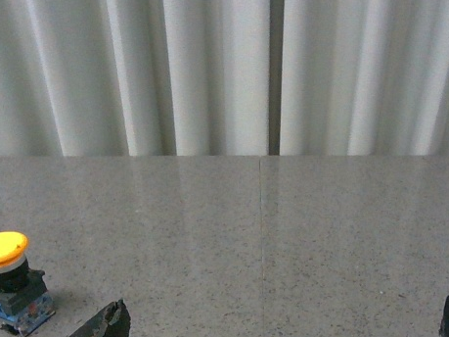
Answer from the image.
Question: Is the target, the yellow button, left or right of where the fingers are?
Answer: Left.

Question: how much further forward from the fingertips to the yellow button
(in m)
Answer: About 0.152 metres.

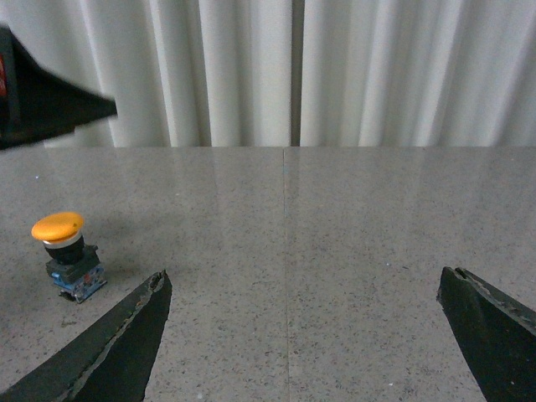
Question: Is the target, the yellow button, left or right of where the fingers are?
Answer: Left.

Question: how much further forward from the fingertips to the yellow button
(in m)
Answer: About 0.149 metres.

